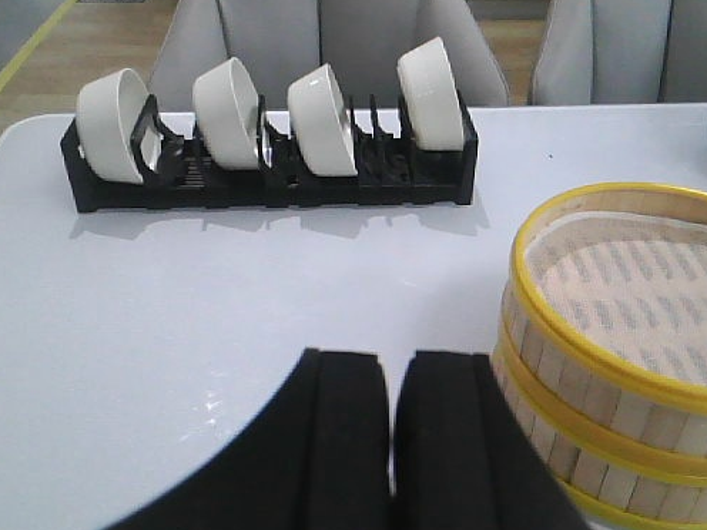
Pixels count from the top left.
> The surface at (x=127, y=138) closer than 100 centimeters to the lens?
Yes
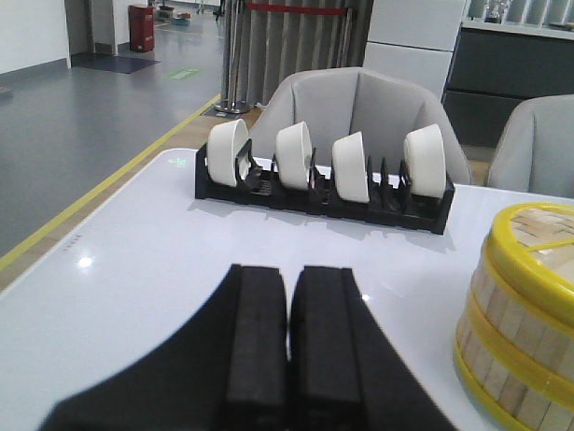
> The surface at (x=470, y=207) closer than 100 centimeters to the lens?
Yes
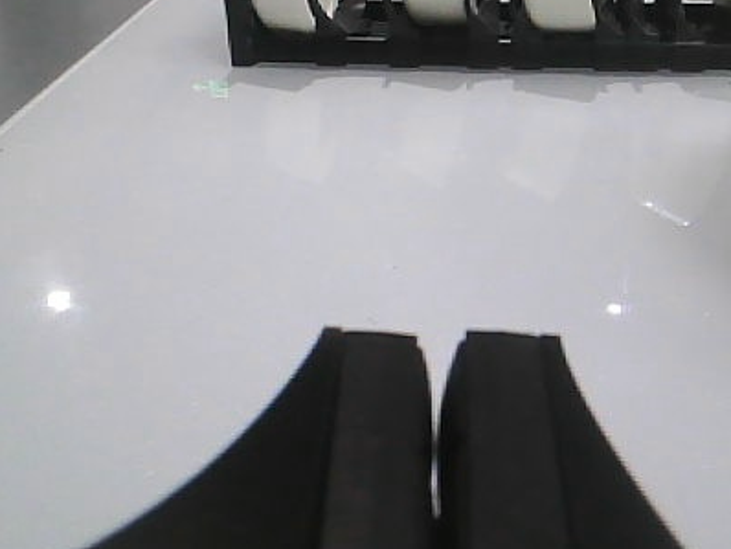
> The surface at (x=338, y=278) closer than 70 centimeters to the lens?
Yes
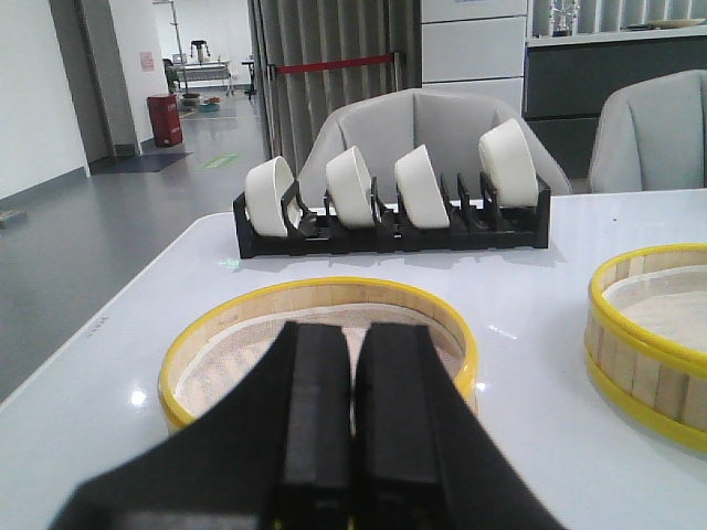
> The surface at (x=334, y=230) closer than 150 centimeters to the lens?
Yes
